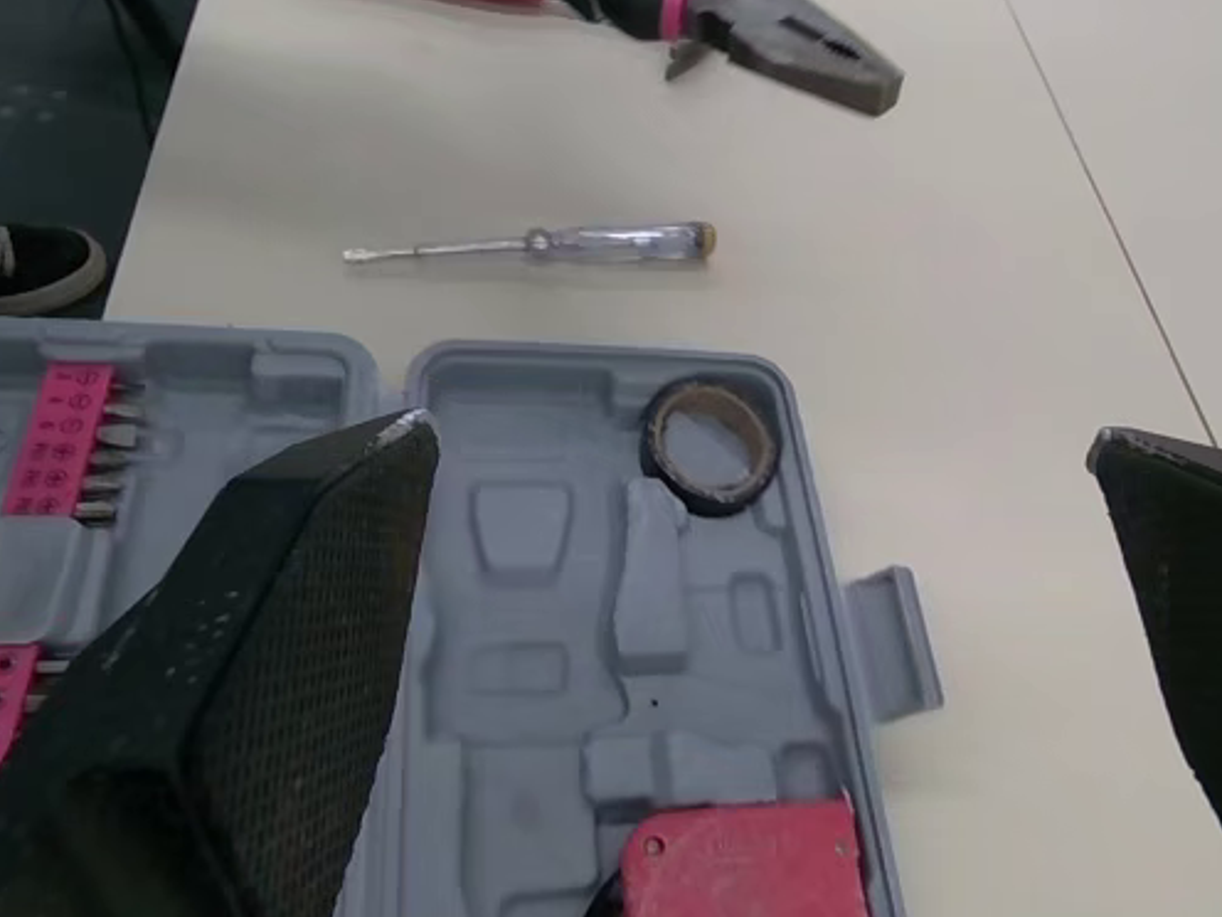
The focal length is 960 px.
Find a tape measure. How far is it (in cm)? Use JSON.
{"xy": [747, 883], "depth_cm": 22.2}
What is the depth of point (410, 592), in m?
0.092
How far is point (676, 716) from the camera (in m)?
0.254
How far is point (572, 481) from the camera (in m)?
0.286
